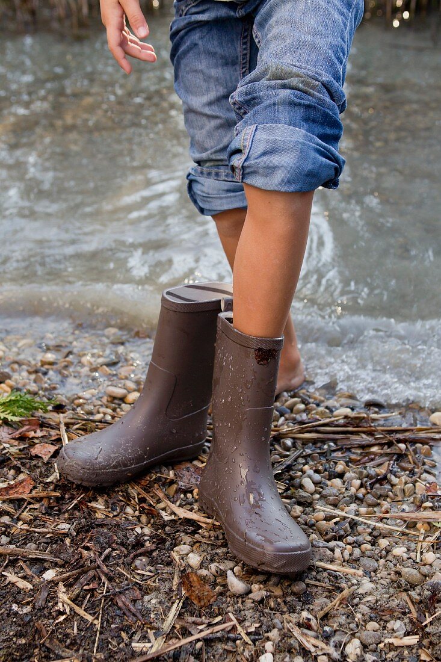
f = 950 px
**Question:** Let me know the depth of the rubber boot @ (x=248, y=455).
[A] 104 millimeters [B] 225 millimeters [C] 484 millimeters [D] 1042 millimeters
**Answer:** D

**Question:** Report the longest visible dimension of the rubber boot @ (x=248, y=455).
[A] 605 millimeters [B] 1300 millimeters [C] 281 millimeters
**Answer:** C

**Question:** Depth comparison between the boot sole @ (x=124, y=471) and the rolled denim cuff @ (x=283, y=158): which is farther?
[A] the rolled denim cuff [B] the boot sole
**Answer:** B

